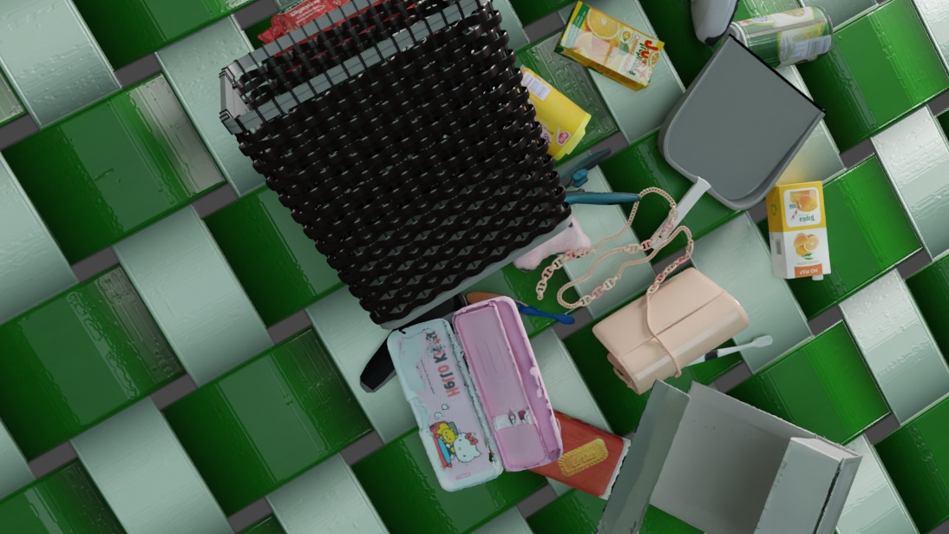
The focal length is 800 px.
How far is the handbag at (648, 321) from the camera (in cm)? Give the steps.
Edges: (640, 191), (746, 327)
Real size parallel to the image plane: about 19.7 cm
Size in the image = sqrt((746 - 640)^2 + (327 - 191)^2) = 172 px
Distance from the camera = focal length * real size / size in the image = 800 * 19.7 / 172 = 91.6 cm
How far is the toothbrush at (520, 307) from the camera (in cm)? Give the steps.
Edges: (465, 295), (574, 318)
Real size parallel to the image plane: about 13.4 cm
Size in the image = sqrt((574 - 465)^2 + (318 - 295)^2) = 111 px
Distance from the camera = focal length * real size / size in the image = 800 * 13.4 / 111 = 96.6 cm
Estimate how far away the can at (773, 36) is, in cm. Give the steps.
Edges: (736, 38), (829, 18)
Real size parallel to the image plane: about 11.8 cm
Size in the image = sqrt((829 - 736)^2 + (38 - 18)^2) = 95 px
Distance from the camera = focal length * real size / size in the image = 800 * 11.8 / 95 = 99.4 cm
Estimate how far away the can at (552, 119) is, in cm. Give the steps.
Edges: (519, 70), (588, 123)
Real size parallel to the image plane: about 10.3 cm
Size in the image = sqrt((588 - 519)^2 + (123 - 70)^2) = 87 px
Distance from the camera = focal length * real size / size in the image = 800 * 10.3 / 87 = 94.7 cm
